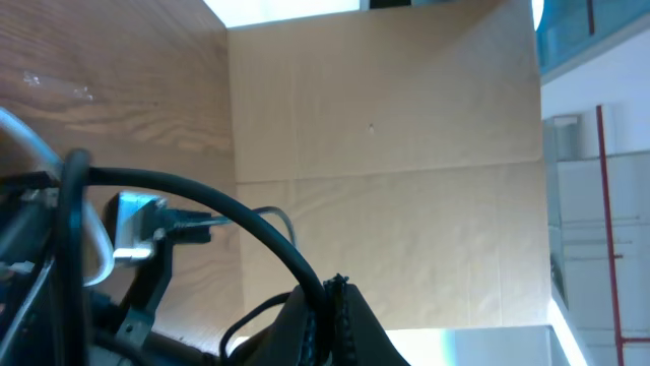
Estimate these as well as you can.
Say the depth of the surface at (621, 75). No need to be exact. Spell it out.
One thousand five hundred sixty-three millimetres.
Depth of the surface at (179, 59) from the viewer? No need to be exact. Spell it out.
Six hundred twenty-one millimetres.
Camera distance of the surface at (3, 99)? No need to be exact. Spell it out.
Three hundred eight millimetres.
Give the depth of the surface at (300, 240) relative to the camera. No need to be exact. Spell it out.
Eight hundred fifty-eight millimetres.
When you look at this picture and think about how far things are from the camera, which would you say is nearer, the surface at (564, 122) or the surface at (103, 29)?
The surface at (103, 29).
